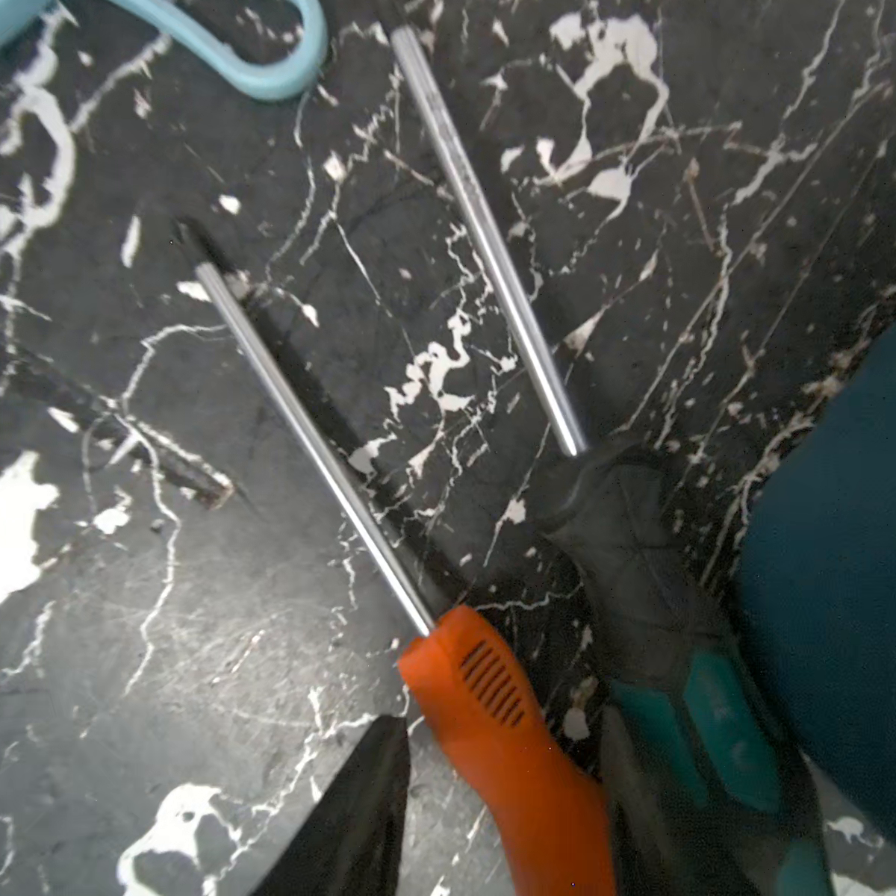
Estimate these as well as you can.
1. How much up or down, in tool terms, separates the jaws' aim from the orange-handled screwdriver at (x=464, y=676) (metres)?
Moving 0.008 metres up aligns it.
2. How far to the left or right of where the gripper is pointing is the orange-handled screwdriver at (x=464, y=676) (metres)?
My estimate is 0.009 metres left.
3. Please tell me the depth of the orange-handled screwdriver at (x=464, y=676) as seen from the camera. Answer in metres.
Approximately 0.098 metres.
